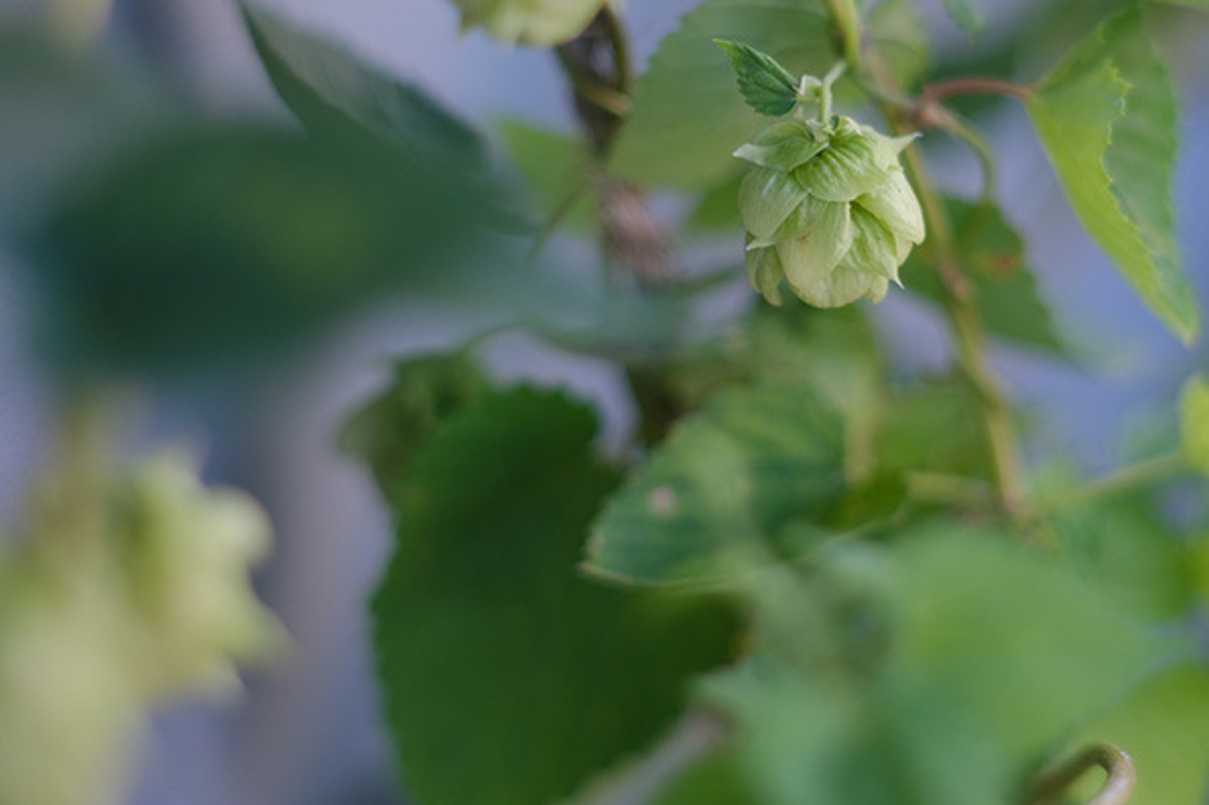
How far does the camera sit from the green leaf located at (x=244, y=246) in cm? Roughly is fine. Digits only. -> 19
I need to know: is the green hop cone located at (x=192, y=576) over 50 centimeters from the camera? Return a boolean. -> False
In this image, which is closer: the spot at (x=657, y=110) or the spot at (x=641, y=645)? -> spot at (x=657, y=110)
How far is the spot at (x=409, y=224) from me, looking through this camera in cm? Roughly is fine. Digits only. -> 19
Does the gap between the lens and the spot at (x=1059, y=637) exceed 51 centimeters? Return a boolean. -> False
